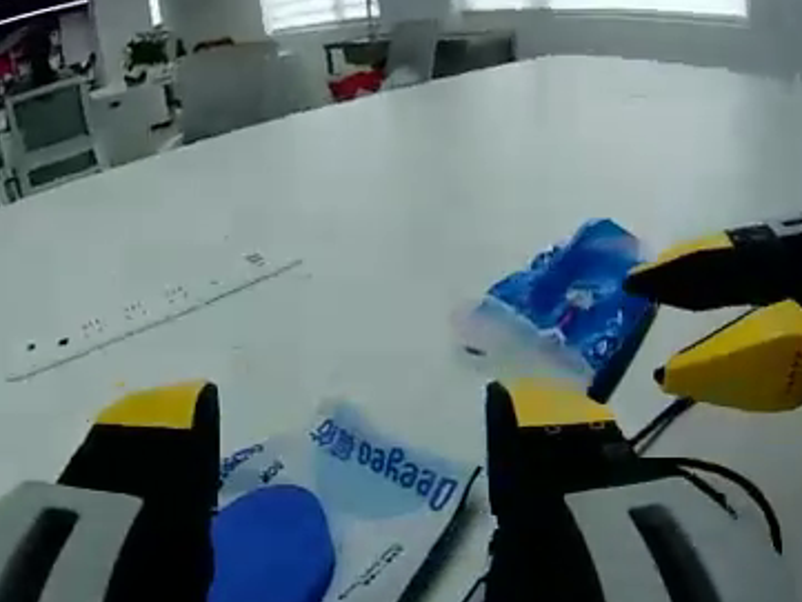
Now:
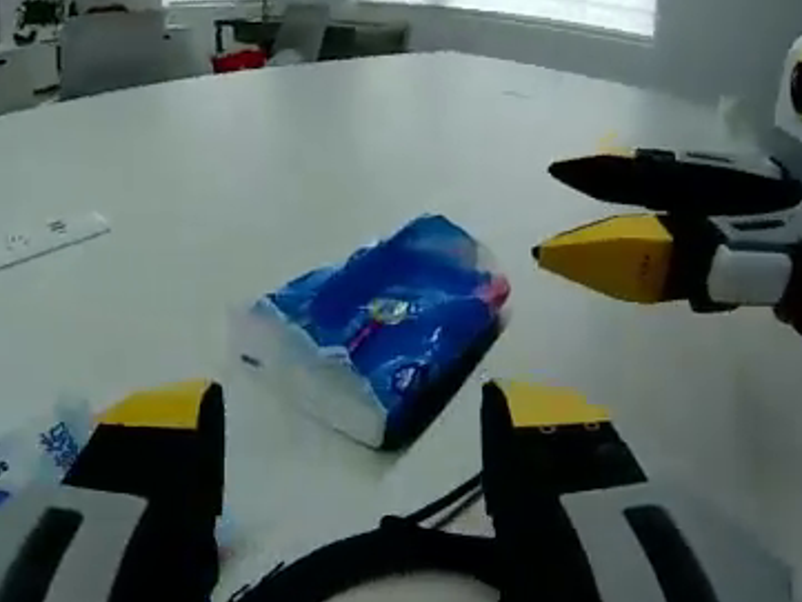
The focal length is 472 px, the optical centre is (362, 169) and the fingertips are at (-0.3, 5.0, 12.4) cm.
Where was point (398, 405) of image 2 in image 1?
[601, 368]
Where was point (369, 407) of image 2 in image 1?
[579, 372]
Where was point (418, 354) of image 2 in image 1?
[607, 330]
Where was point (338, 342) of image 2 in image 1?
[551, 325]
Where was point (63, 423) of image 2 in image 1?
[329, 420]
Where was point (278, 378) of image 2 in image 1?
[500, 361]
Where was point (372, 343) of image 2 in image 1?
[574, 324]
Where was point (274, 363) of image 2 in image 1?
[496, 350]
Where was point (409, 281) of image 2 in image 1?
[592, 273]
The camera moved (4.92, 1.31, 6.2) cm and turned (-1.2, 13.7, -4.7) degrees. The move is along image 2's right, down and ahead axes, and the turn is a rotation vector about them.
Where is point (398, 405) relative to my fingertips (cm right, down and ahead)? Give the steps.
Same point in image 1: (601, 368)
Lens distortion: too large to triangulate
Depth by eye ≈ 17.7 cm
Right of the camera ≈ 1.5 cm
Down from the camera ≈ 9.7 cm
From the fingertips = (right, down, depth) − fingertips = (1.5, 9.7, 17.7) − (-0.3, 5.0, 12.4) = (1.8, 4.7, 5.3) cm
Between the fingers? no
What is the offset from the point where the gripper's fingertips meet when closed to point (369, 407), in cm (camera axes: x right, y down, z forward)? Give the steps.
Same point in image 1: (579, 372)
Lens distortion: too large to triangulate
Depth by eye ≈ 17.7 cm
Right of the camera ≈ 0.3 cm
Down from the camera ≈ 9.8 cm
From the fingertips = (right, down, depth) − fingertips = (0.3, 9.8, 17.7) − (-0.3, 5.0, 12.4) = (0.6, 4.8, 5.3) cm
Between the fingers? no
